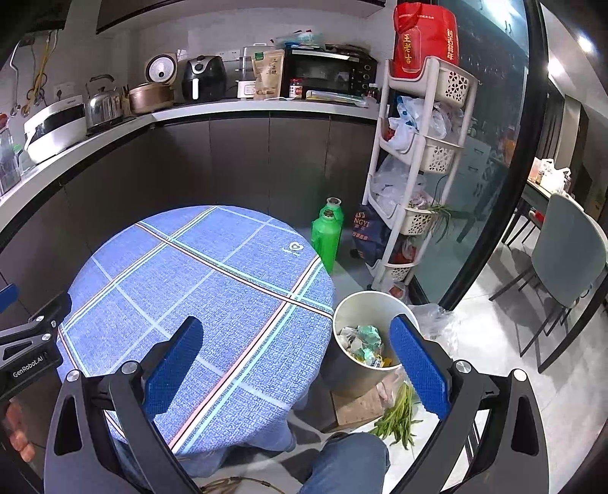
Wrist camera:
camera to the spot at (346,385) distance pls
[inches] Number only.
18.7

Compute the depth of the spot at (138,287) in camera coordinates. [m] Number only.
0.368

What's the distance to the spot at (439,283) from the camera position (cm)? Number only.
92.6

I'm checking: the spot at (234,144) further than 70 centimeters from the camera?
yes

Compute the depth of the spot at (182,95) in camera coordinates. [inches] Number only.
41.3

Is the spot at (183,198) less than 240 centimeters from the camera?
yes

